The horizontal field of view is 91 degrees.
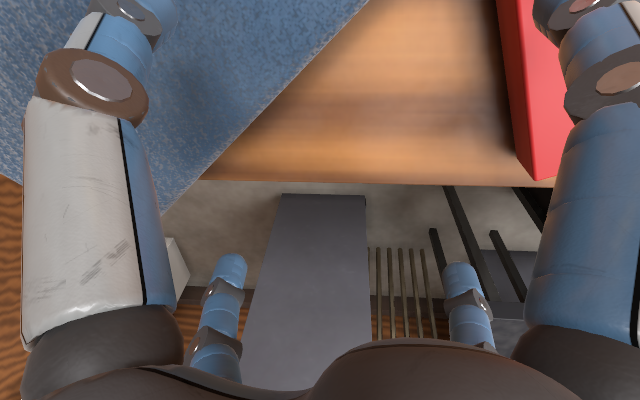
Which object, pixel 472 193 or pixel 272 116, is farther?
pixel 472 193

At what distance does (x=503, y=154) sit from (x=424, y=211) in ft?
3.868

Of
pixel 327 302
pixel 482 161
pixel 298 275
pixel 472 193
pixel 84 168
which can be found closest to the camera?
pixel 84 168

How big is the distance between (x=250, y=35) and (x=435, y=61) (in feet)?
0.336

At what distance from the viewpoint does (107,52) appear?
0.270 feet

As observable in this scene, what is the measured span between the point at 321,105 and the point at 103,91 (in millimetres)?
142

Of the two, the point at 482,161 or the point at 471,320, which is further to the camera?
the point at 482,161

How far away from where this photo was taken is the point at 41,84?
0.068m

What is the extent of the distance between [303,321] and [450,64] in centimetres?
82.4

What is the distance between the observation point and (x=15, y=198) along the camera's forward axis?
104.6 cm

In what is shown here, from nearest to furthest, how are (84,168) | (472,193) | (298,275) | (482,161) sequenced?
(84,168), (482,161), (298,275), (472,193)

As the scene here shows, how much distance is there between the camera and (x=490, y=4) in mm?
160

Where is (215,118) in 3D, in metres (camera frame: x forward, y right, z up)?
(0.188, -0.062, 0.048)

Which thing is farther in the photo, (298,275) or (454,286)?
(298,275)

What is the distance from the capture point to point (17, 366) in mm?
1067

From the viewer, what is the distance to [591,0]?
8.9 cm

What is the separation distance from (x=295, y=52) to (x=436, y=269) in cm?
158.7

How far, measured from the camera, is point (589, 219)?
0.179ft

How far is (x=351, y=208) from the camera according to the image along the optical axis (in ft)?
4.098

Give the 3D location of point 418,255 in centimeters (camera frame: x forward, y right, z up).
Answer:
(151.8, 47.4, -26.7)

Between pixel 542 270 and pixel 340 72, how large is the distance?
6.25 inches

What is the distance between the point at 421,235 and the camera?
4.702 ft

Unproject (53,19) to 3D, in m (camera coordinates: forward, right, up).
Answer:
(0.160, -0.135, 0.092)
